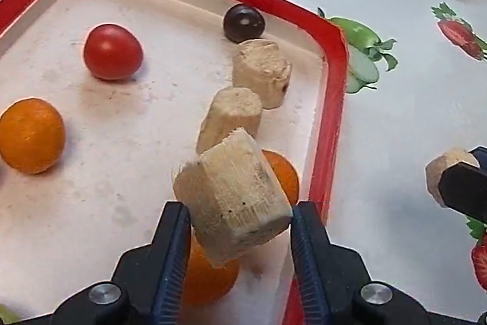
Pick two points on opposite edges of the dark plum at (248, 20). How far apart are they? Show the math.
Real size ~ 2.8 cm
Opposite edges: (223, 27), (263, 17)
Apparent size = sqrt((263 - 223)**2 + (27 - 17)**2) = 41 px
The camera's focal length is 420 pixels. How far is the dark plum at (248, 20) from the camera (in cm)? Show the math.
Distance from the camera = focal length * real size / apparent size = 420 * 2.8 / 41 = 28.7 cm
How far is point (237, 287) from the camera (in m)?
0.181
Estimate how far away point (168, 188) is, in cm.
20.4
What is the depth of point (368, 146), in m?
0.263
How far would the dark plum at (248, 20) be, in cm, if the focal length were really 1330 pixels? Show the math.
Distance from the camera = focal length * real size / apparent size = 1330 * 2.8 / 41 = 90.8 cm
